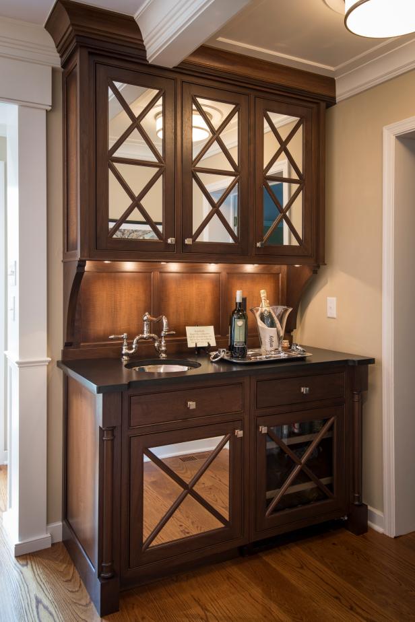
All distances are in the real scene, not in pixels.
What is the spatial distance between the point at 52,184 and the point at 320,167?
1517mm

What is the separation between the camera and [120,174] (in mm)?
2330

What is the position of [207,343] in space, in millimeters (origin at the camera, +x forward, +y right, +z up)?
(2836, 2, -185)

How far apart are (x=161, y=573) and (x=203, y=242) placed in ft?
5.10

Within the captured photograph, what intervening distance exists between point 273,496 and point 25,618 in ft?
3.91

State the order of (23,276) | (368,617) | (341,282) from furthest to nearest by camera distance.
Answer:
(341,282), (23,276), (368,617)

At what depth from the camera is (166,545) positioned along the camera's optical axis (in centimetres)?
215

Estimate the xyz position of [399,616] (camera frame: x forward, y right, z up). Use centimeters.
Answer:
(199, 76, -122)

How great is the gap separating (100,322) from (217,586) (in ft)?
4.50

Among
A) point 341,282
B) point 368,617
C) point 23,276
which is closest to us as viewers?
point 368,617

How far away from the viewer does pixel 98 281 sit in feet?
8.59

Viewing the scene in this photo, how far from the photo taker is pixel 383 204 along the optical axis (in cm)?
265

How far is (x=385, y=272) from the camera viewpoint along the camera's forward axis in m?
2.65

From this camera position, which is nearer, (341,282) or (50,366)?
(50,366)

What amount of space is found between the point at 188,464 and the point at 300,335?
54.1 inches

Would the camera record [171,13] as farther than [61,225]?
No

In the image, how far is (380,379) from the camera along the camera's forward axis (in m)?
2.70

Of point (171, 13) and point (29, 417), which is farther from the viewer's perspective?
point (29, 417)

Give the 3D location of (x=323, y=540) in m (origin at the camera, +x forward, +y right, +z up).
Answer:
(2.58, 0.60, -1.19)

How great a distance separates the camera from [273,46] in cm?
256

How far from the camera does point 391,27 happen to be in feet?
6.13

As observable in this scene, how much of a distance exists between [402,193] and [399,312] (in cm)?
63

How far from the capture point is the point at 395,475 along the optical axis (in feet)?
8.69
